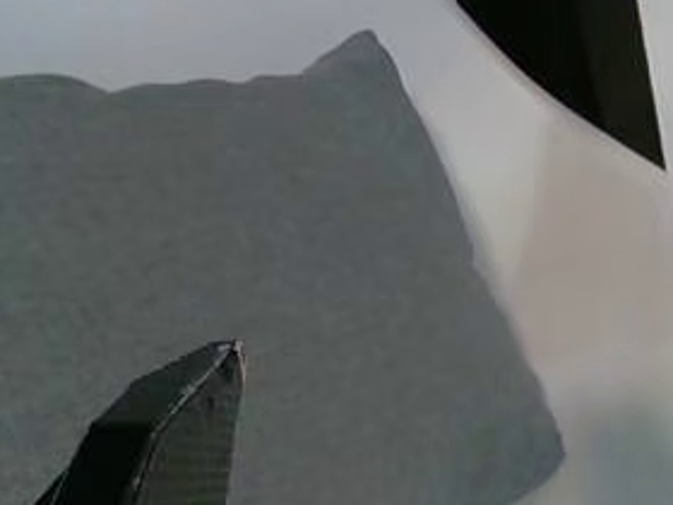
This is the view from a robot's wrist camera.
**Question:** Estimate how far from the lens pixel (477, 73) is. Measure in millimetres.
**Answer:** 640 mm

**Question:** Measure how far pixel (445, 107) and pixel (402, 400) are from each other. Measure in millimetres.
**Answer:** 247 mm

**Question:** I need to know which of pixel (80, 224) and pixel (445, 107) is farther from the camera.
**Answer:** pixel (445, 107)

